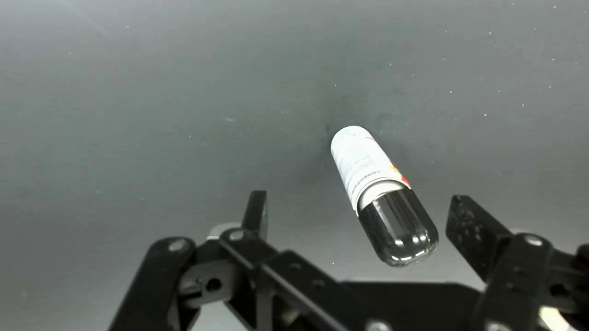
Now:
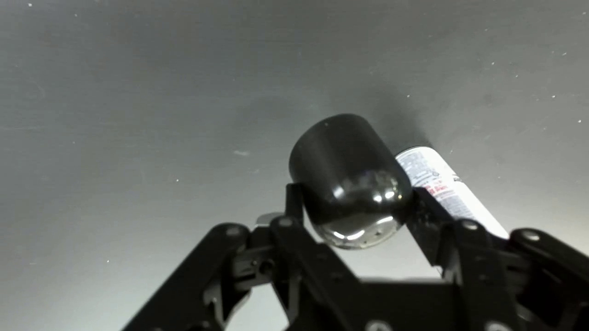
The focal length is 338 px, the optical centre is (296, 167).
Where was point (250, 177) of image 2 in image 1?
[235, 139]
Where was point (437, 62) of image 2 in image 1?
[350, 62]
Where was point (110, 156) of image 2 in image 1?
[153, 115]
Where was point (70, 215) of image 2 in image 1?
[125, 156]
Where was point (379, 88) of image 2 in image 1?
[314, 78]
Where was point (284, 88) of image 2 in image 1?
[252, 75]
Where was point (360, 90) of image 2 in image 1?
[302, 79]
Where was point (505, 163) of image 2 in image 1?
[433, 148]
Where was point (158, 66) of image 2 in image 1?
[182, 59]
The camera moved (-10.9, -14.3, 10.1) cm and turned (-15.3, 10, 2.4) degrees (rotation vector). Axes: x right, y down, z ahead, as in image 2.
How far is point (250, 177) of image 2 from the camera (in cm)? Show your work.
In image 1: (235, 139)
Lens distortion: small
With the camera's turn undone = (235, 139) rotated by (15.3, -10, -2.4) degrees = (162, 44)
Disparity in y = 44 - 177 = -133 px
Pixels from centre = 44 - 167 = -123 px
Depth = (focal length * move down - pixels from centre * move ahead) / disparity = (338 * (-14.3) - (-123) * 10.1) / (-133) = (-4833.4 - (-1242.3)) / (-133) = -3591.1 / (-133) = 27.0 cm
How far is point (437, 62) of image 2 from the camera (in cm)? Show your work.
In image 1: (350, 62)
Lens distortion: small
With the camera's turn undone = (350, 62) rotated by (15.3, -10, -2.4) degrees = (286, -48)
Disparity in x = 286 - 437 = -151 px
Pixels from centre = 286 - 296 = -10 px
Depth = (focal length * move right - pixels from centre * move ahead) / disparity = (338 * (-10.9) - (-10) * 10.1) / (-151) = (-3684.2 - (-101)) / (-151) = -3583.2 / (-151) = 23.7 cm
